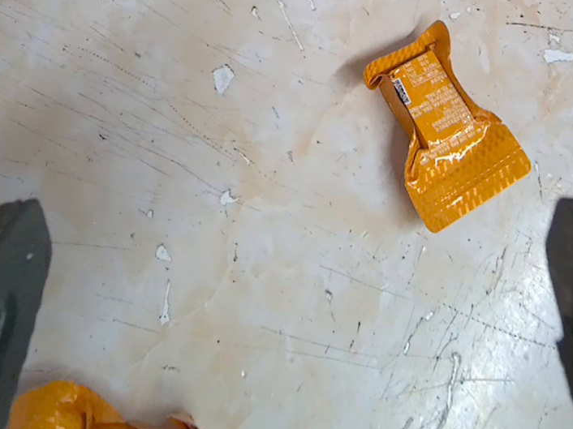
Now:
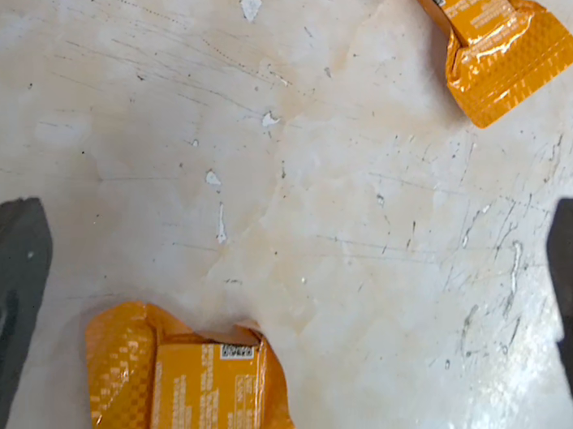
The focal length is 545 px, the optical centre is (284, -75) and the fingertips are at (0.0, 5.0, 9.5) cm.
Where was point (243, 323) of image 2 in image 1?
[178, 416]
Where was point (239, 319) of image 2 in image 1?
[174, 411]
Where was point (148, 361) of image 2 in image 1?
out of view
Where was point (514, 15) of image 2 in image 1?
[472, 123]
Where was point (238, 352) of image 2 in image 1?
out of view
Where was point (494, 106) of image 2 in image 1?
[446, 211]
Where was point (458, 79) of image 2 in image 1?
[415, 179]
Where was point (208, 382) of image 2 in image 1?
out of view
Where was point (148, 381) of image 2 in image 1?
out of view
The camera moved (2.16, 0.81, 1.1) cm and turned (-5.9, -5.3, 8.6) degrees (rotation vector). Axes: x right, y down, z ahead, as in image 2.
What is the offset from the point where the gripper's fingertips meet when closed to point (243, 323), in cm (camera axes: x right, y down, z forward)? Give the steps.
Same point in image 1: (178, 416)
Lens distortion: small, but non-square pixels can throw off triangulation
Estimated depth ≈ 22.4 cm
Right of the camera ≈ -1.7 cm
Down from the camera ≈ 15.4 cm
From the fingertips = (right, down, depth) - fingertips = (-1.7, 15.4, 22.4) - (0.0, 5.0, 9.5) = (-1.7, 10.4, 12.9) cm
Would the fingertips close on that exact spot? no
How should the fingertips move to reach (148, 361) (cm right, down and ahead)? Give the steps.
Same point in image 1: out of view, so can't triangulate
Estimated depth ≈ 21.3 cm
Right of the camera ≈ -5.3 cm
Down from the camera ≈ 16.0 cm
From the fingertips = (right, down, depth) - fingertips = (-5.3, 16.0, 21.3) - (0.0, 5.0, 9.5) = (-5.3, 11.0, 11.8) cm
Would the fingertips close on that exact spot? no
